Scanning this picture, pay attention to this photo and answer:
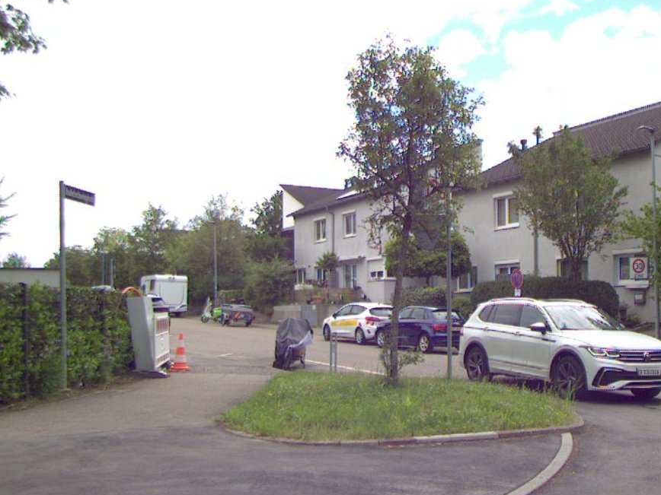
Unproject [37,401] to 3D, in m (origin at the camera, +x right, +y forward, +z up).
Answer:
(-3.75, 9.86, -1.92)

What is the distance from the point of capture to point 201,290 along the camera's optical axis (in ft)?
173

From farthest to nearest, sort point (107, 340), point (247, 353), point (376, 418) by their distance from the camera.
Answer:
point (247, 353), point (107, 340), point (376, 418)

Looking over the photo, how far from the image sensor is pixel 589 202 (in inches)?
891

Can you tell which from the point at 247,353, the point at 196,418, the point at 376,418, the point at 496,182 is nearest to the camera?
the point at 376,418

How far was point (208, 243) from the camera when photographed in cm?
5238

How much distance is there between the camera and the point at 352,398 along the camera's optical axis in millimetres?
9606

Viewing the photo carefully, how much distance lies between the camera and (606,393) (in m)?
12.1

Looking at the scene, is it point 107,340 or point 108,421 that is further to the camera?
point 107,340

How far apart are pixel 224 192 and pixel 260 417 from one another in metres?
47.2

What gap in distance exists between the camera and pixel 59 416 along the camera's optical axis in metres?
8.49

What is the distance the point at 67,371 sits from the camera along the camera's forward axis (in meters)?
11.3

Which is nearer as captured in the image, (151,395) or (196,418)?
(196,418)

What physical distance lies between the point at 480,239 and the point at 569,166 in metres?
8.94

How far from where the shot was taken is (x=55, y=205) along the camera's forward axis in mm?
11220

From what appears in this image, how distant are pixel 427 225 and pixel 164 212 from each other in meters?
58.8

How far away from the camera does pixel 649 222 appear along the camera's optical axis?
2008 centimetres

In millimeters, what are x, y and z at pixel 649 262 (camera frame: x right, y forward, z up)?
(8935, 20445, -412)

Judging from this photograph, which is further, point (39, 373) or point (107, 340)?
point (107, 340)

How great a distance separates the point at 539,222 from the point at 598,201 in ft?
6.69

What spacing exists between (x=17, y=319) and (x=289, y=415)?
13.6 ft

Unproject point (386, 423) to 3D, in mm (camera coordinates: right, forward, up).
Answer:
(584, 7649, -1754)

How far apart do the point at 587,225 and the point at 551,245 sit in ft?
16.2
